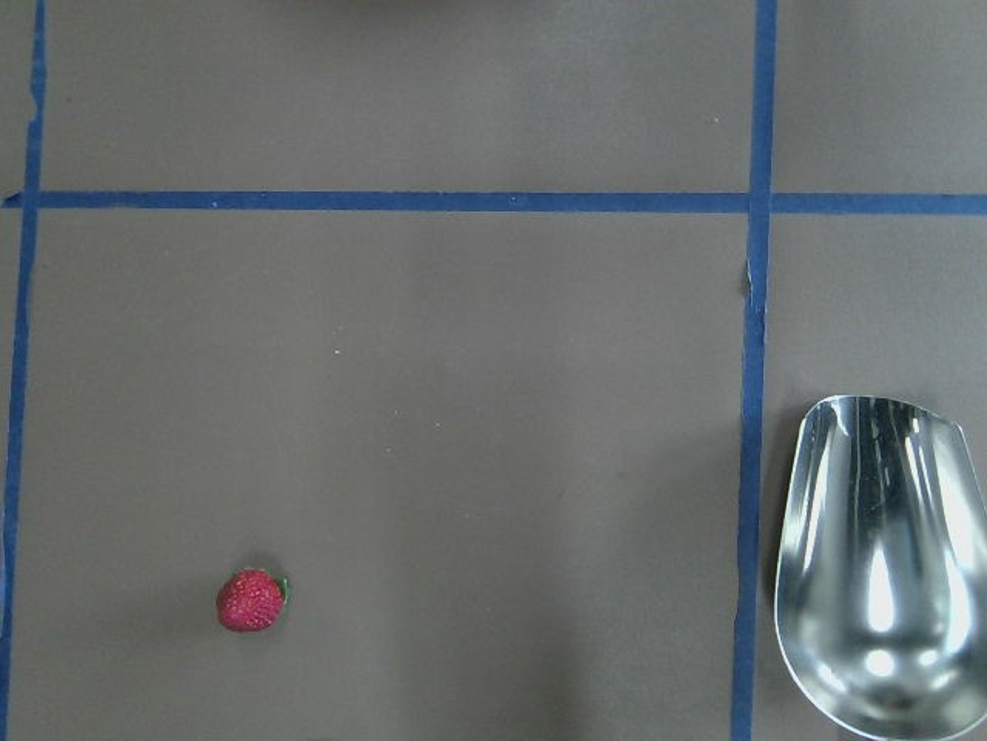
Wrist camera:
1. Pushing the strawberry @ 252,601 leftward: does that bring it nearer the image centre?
No.
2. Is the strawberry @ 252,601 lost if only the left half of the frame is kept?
No.
